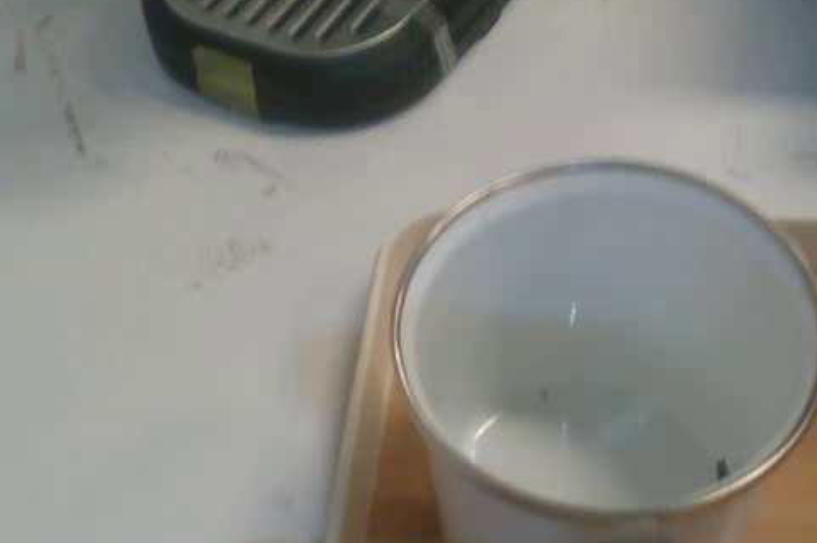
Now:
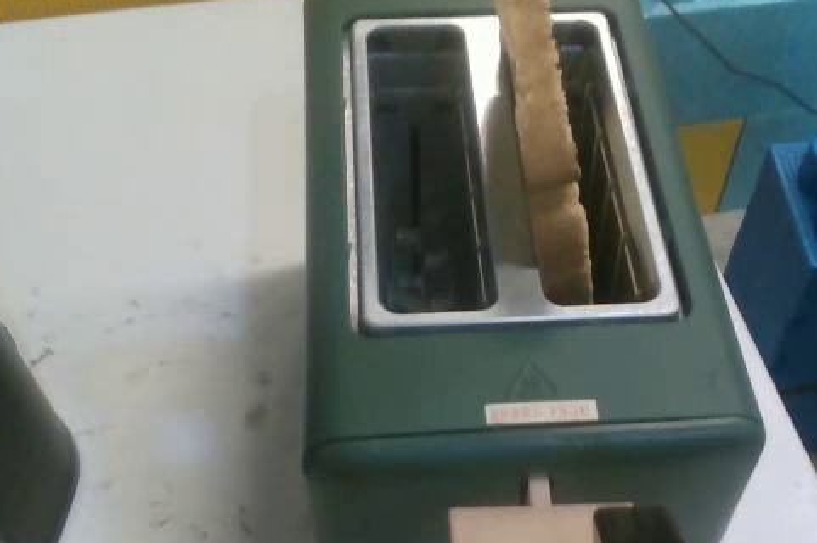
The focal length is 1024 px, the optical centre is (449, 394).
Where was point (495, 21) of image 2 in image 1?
out of view
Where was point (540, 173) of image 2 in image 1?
out of view
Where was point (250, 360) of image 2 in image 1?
out of view
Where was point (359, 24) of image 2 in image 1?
out of view
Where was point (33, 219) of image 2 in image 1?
out of view
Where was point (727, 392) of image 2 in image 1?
out of view
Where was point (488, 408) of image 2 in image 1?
out of view
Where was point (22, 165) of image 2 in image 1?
out of view
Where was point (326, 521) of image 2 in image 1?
out of view
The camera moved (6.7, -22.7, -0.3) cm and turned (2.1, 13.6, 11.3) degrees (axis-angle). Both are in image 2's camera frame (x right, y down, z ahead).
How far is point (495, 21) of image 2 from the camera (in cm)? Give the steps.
In image 1: out of view, so can't triangulate
Depth ≈ 36.7 cm
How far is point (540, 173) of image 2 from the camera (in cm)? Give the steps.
In image 1: out of view, so can't triangulate
Depth ≈ 28.8 cm
